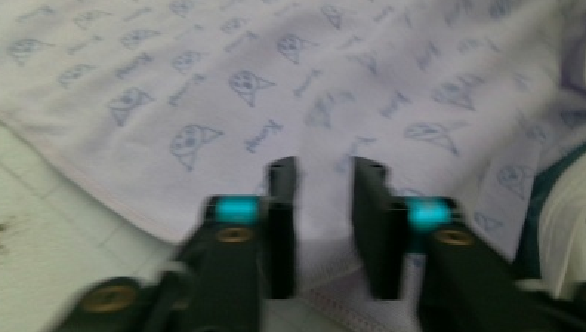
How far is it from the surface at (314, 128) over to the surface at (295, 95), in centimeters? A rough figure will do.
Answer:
3 cm.
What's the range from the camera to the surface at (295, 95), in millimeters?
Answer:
202 mm.
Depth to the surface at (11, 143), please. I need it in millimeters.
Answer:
186 mm.
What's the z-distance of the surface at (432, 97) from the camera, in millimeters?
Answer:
184 mm.
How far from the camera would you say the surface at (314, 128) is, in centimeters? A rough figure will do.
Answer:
18 cm.
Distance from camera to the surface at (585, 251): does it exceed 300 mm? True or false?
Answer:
False.
